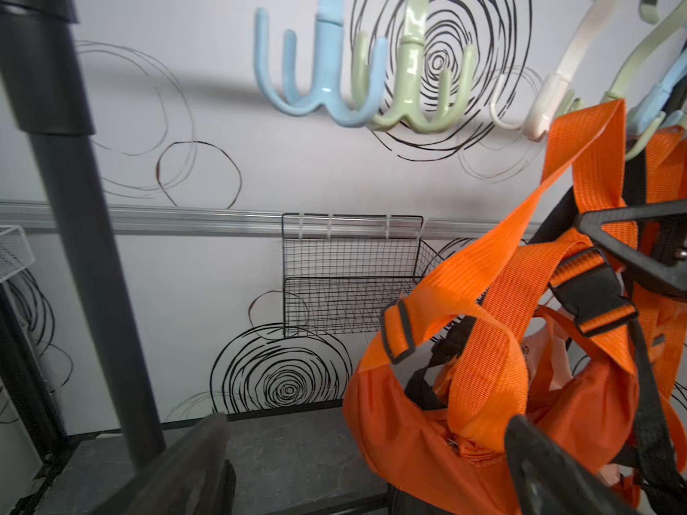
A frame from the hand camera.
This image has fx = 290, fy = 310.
The distance of pixel (x=581, y=116) from the black buckle at (x=589, y=290) is about 12.5 cm.
Of the black buckle at (x=589, y=290) and pixel (x=338, y=146), the camera is closer to the black buckle at (x=589, y=290).
In this photo, of pixel (x=667, y=283) and pixel (x=581, y=116), the one closer to the camera is pixel (x=667, y=283).
Depth-wise, of pixel (x=642, y=154) and pixel (x=513, y=104), the nearer is pixel (x=642, y=154).
The straight-line distance between pixel (x=513, y=104) and pixel (x=229, y=371) is 76.3 cm.
Along the camera's viewing axis, pixel (x=336, y=142) is 49.2 cm out.
